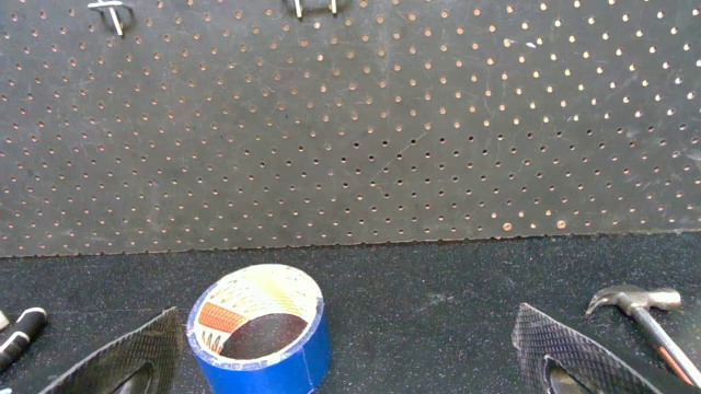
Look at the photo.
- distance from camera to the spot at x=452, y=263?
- 13.4 in
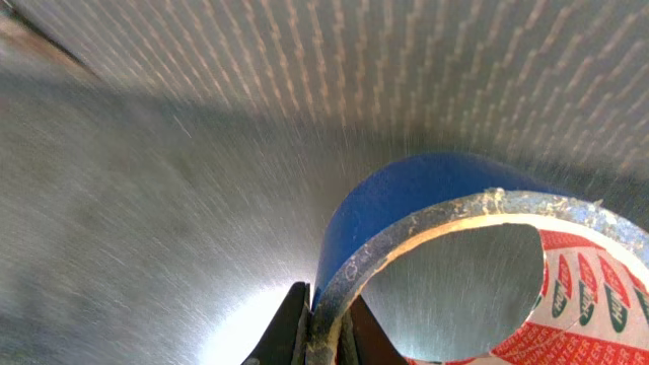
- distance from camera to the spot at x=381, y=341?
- 2.7 in
